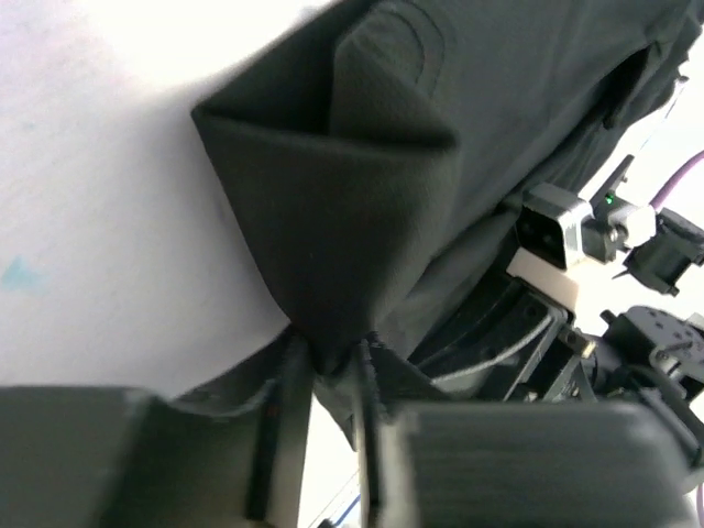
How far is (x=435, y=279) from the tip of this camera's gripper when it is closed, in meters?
0.074

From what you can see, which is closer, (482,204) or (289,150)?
(289,150)

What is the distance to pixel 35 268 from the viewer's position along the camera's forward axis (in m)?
0.071

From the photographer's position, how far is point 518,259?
0.896ft

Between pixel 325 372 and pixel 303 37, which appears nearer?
pixel 303 37

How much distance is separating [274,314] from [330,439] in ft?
0.517

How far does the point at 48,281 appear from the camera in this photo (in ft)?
0.243

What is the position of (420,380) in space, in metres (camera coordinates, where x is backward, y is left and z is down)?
(-0.087, -0.014, 0.023)

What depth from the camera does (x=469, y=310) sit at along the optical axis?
0.863 ft

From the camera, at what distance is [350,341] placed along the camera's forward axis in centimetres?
11.9

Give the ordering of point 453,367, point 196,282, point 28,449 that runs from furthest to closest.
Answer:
point 453,367, point 196,282, point 28,449

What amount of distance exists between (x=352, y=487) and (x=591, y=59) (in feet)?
1.292

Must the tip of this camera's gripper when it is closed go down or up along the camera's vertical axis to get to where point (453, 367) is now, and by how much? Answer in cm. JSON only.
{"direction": "down", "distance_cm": 3.9}

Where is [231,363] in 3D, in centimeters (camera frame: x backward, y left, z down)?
(-13.4, 3.7, 3.0)

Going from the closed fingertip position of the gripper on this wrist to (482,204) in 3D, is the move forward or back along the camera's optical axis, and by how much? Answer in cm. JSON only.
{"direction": "forward", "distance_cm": 5.9}

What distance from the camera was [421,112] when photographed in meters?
0.088

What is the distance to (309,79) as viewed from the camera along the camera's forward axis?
0.289ft

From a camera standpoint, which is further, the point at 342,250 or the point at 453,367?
the point at 453,367

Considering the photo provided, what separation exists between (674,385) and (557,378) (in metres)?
0.116

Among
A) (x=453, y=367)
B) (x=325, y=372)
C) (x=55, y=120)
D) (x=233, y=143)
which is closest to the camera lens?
(x=55, y=120)

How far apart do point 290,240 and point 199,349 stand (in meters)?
0.043

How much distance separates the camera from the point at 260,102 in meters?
0.083

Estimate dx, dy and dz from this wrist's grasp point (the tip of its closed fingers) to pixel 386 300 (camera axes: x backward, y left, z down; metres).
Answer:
(0.037, -0.015, -0.009)

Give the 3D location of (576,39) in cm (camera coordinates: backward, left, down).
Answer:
(-18.5, -9.9, -9.9)

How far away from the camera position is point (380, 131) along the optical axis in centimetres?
9.0

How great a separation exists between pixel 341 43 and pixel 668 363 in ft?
1.123

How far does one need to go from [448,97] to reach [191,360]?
0.107 m
